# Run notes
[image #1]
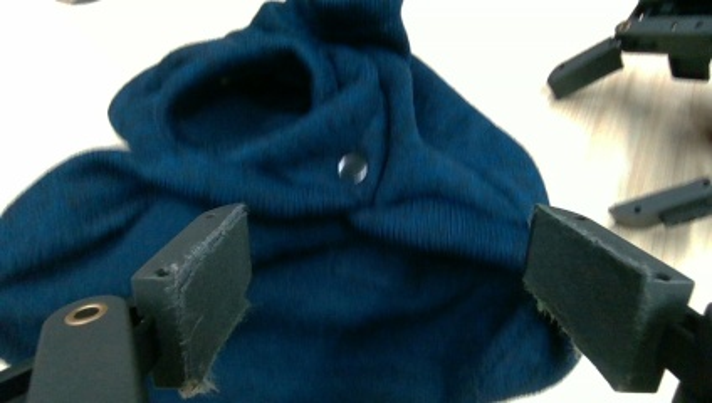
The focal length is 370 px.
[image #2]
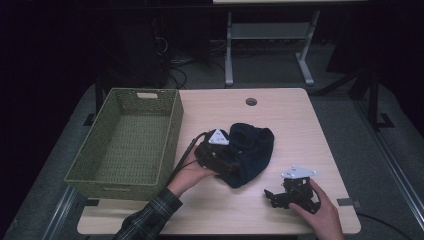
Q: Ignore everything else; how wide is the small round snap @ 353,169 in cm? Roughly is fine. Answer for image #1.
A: about 1 cm
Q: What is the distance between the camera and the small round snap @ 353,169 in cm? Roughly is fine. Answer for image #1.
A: about 14 cm
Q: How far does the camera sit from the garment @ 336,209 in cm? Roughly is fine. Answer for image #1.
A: about 14 cm
